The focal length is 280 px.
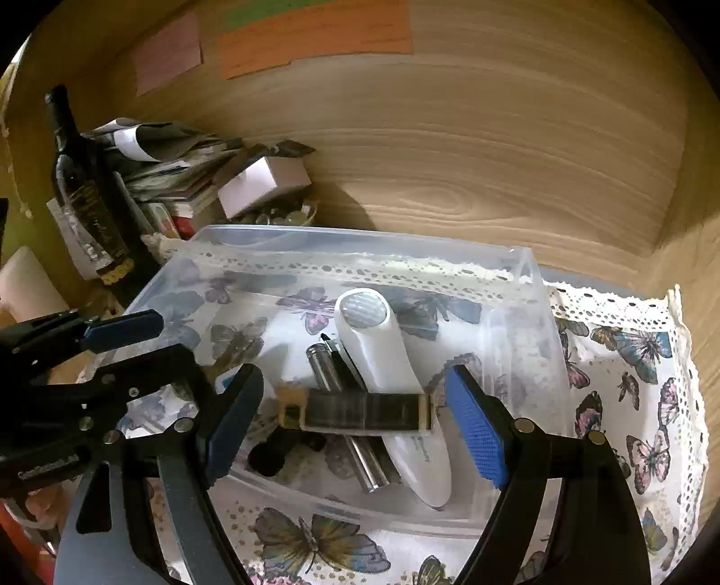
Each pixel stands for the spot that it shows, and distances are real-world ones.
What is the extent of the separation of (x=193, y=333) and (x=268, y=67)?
27.6 centimetres

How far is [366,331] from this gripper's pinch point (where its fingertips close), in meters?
0.041

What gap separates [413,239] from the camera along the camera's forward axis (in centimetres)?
17.3

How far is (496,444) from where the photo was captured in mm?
63

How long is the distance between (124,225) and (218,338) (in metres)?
0.172

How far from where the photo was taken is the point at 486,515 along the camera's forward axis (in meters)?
0.108

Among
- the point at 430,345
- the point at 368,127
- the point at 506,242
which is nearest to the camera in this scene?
the point at 430,345

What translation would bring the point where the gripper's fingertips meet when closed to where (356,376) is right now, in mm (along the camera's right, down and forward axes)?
(1, 11, 36)

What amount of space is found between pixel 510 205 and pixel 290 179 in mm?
223

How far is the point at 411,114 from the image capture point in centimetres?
21.2

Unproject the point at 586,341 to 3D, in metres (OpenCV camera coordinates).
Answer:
(0.203, 0.037, 0.176)

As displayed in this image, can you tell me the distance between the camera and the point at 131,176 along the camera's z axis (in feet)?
0.675

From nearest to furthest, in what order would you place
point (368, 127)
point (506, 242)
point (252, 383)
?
point (252, 383) < point (368, 127) < point (506, 242)

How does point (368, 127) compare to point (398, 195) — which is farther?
point (398, 195)

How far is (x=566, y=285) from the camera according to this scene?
0.208m

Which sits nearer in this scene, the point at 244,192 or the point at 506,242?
the point at 244,192

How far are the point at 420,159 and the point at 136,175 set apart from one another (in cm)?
30.1

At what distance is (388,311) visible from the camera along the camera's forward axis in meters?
0.176

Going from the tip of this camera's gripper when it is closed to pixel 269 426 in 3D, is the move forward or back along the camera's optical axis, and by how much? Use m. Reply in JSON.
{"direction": "forward", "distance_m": 0.031}

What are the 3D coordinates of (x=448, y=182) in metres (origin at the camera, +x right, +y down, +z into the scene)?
(0.095, -0.116, 0.249)

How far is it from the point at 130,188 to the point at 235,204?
0.411 ft

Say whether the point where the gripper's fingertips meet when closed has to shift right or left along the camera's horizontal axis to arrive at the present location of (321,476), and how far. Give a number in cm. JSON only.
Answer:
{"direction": "left", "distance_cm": 1.9}

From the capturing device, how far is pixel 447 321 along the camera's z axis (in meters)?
0.213

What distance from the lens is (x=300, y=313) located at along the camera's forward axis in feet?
0.759

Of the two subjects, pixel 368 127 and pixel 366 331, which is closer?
pixel 366 331

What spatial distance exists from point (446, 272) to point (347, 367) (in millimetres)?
126

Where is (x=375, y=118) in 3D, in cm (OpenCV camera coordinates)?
(2.2, -17.2, 22.5)
